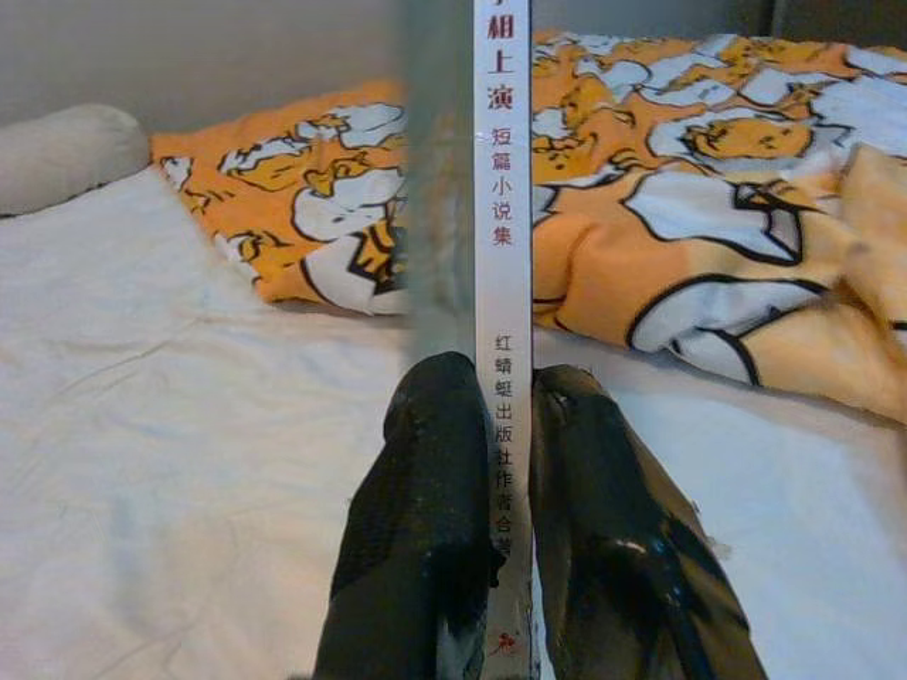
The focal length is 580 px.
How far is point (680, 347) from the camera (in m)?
0.343
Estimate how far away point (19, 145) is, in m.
0.849
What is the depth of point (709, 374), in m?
0.347
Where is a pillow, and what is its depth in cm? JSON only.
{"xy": [65, 150], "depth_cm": 86.0}
